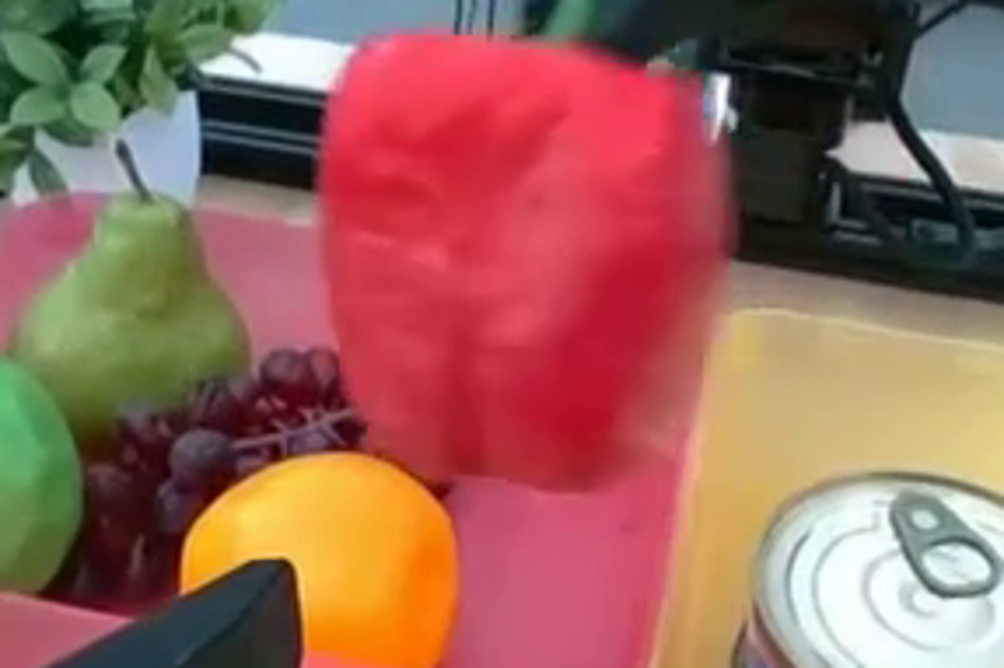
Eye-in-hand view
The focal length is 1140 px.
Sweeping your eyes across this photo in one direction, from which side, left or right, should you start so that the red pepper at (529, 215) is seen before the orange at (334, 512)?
right
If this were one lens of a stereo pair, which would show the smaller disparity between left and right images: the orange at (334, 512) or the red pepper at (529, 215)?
the orange
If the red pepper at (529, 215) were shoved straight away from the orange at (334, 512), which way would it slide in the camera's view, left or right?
right
